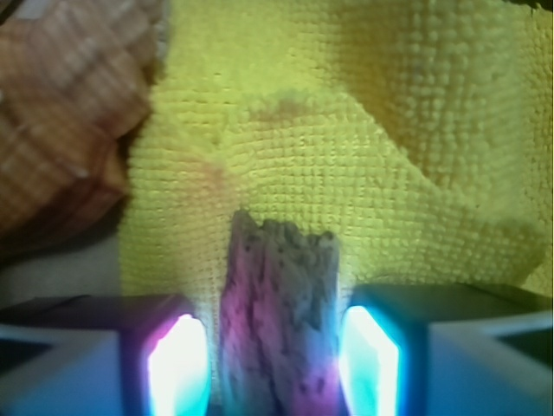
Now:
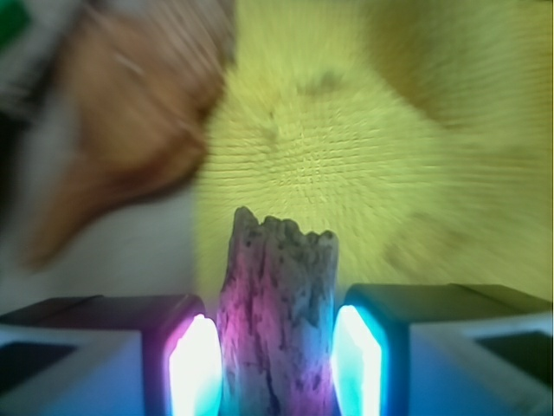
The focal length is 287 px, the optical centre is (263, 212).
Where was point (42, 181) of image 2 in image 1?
out of view
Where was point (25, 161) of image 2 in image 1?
out of view
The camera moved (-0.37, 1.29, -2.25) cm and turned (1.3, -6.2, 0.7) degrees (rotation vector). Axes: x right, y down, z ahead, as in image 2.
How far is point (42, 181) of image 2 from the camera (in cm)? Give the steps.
Same point in image 1: out of view, so can't triangulate
Depth: about 7.3 cm
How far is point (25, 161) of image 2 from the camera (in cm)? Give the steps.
Same point in image 1: out of view, so can't triangulate
Depth: about 7.1 cm
